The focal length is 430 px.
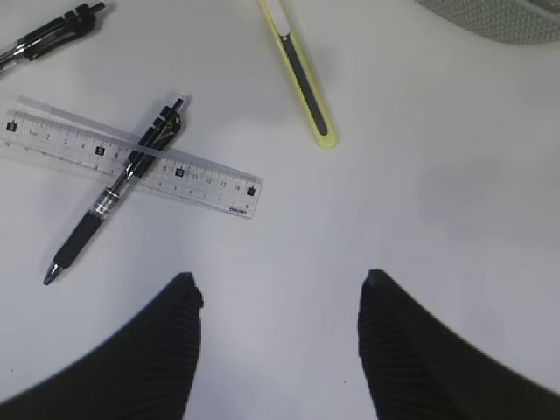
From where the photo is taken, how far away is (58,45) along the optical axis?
273 millimetres

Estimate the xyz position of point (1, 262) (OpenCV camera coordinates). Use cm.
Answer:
(-18.1, 4.5, 27.9)

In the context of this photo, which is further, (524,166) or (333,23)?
(524,166)

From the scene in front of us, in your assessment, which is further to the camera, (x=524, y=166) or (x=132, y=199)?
(x=524, y=166)

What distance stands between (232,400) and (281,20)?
263mm

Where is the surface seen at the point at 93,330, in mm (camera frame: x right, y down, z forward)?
(-126, 91, 290)

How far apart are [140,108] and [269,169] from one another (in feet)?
0.312

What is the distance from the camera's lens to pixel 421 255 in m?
0.319

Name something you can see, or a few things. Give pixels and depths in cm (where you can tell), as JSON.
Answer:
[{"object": "yellow knife", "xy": [302, 79], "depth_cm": 29.3}, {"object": "clear ruler", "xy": [132, 161]}]

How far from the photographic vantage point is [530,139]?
32.5 cm

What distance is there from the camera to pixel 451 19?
12.03 inches

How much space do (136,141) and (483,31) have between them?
0.823 feet

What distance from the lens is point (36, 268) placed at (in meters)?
0.282

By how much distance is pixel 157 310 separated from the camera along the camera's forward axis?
93 millimetres

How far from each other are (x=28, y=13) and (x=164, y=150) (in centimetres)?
11.8

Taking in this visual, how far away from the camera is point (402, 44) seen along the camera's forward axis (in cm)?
30.8

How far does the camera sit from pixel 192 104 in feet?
0.953
